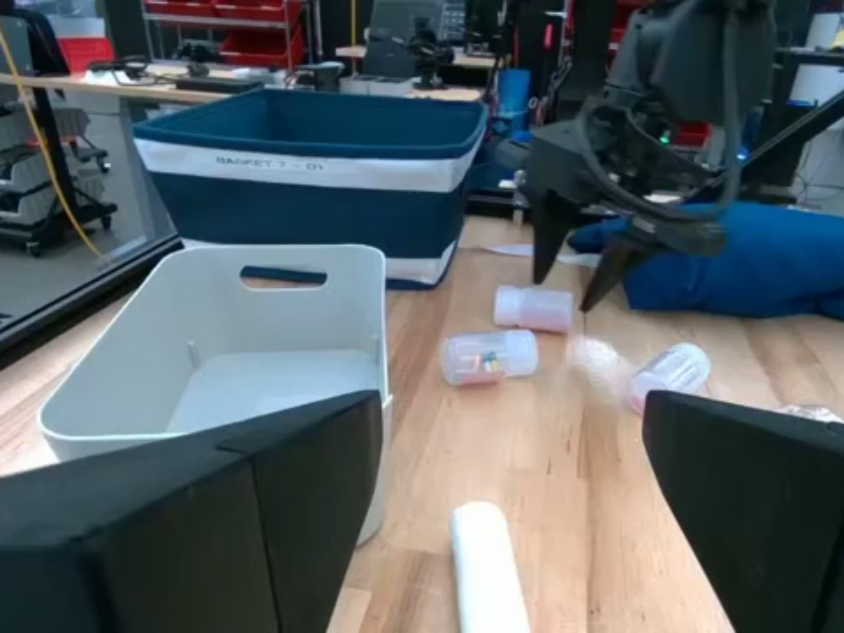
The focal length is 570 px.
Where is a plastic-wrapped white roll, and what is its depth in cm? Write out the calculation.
Location: (491, 598)
Edges: (456, 572), (513, 565)
Apparent size = sqrt((513 - 456)^2 + (572 - 565)^2) = 57 px
Actual size ≈ 2.4 cm
Depth = focal length * actual size / apparent size = 570 * 2.4 / 57 = 24.0 cm
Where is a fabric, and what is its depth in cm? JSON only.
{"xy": [804, 262], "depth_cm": 47.5}
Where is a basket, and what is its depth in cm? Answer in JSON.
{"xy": [283, 166], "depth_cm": 44.6}
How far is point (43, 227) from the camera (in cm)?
255.1
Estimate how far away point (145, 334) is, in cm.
31.7
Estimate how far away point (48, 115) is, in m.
2.403
